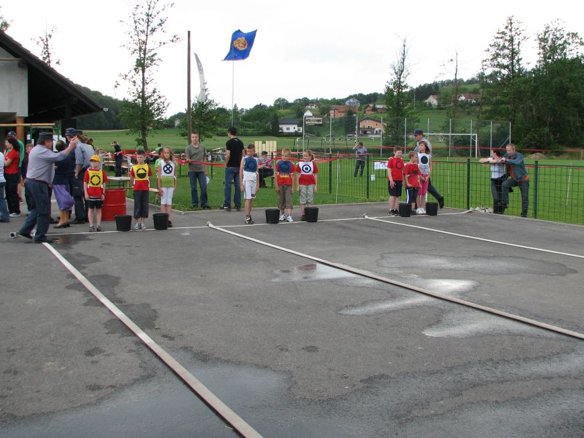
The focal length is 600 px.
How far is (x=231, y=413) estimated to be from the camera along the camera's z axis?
405 cm

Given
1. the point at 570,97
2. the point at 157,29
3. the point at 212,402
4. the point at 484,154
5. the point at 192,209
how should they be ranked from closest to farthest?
the point at 212,402
the point at 192,209
the point at 157,29
the point at 484,154
the point at 570,97

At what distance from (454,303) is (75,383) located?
13.6 ft

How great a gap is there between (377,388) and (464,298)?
2.90m

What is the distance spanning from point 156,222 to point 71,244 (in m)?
2.04

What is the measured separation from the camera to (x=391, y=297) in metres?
7.11

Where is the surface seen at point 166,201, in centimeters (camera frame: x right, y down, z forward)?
(-268, -38, 1297)

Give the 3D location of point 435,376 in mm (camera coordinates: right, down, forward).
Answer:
(1115, 1224, 4704)

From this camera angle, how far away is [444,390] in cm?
443

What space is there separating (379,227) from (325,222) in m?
1.34

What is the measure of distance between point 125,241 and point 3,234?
257cm

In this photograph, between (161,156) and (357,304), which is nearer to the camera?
(357,304)

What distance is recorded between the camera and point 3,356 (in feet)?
16.9

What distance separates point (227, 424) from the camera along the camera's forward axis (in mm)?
3942

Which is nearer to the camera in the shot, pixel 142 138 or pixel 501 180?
pixel 501 180

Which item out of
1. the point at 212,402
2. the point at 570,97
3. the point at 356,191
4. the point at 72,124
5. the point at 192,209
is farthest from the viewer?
the point at 570,97

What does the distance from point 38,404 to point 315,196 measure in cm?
1554

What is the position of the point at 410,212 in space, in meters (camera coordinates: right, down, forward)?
(2.86, -0.15, 14.54)

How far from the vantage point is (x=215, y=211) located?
50.9 ft

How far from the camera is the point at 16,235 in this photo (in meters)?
11.1

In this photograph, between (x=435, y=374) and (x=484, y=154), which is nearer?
(x=435, y=374)

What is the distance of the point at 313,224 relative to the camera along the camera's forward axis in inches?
527

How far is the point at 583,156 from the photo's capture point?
5235 cm
